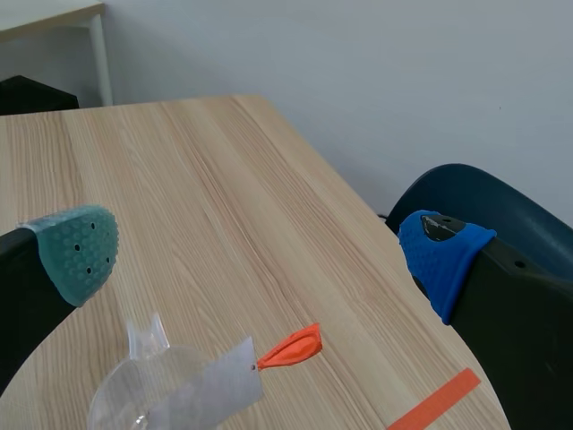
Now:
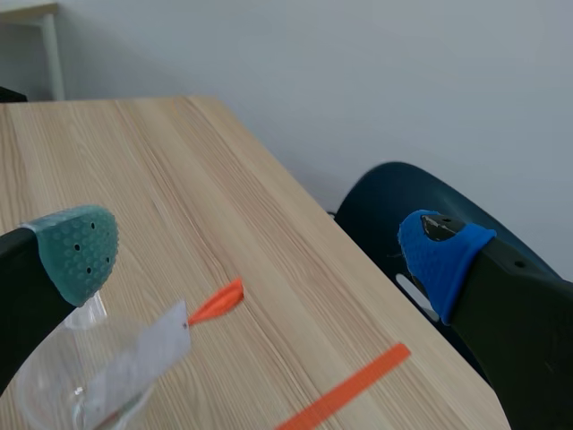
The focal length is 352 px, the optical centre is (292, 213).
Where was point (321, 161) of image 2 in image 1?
[369, 159]
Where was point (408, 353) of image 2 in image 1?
[477, 381]
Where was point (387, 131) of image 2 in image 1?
[441, 127]
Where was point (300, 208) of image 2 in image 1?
[353, 215]
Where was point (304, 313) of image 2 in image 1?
[364, 333]
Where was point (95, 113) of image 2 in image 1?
[144, 117]
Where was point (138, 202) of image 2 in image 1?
[189, 211]
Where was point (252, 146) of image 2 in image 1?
[301, 147]
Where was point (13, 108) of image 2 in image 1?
[67, 115]
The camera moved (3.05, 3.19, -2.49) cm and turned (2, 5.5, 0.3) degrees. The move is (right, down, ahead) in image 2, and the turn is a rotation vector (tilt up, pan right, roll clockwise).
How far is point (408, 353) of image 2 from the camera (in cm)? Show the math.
In image 1: (477, 381)
Lens distortion: small
Corrected for the turn = (477, 381) rotated by (-2, -5.5, -0.3) degrees = (439, 388)
Shift in y = 388 − 353 = 35 px
Pixels from centre = 388 − 213 = 175 px
Depth = (focal length × move down − pixels from centre × move ahead) ÷ shift = (352 × 3.19 − 175 × (-2.49)) ÷ 35 = (1122.88 − (-435.75)) ÷ 35 = 1558.63 ÷ 35 = 44.5 cm
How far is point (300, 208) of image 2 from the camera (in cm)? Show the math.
In image 1: (353, 215)
Lens distortion: small
Corrected for the turn = (353, 215) rotated by (-2, -5.5, -0.3) degrees = (319, 227)
Shift in x = 319 − 300 = 19 px
Pixels from centre = 319 − 292 = 27 px
Depth = (focal length × move right − pixels from centre × move ahead) ÷ shift = (352 × 3.05 − 27 × (-2.49)) ÷ 19 = (1073.6 − (-67.23)) ÷ 19 = 1140.83 ÷ 19 = 60.0 cm
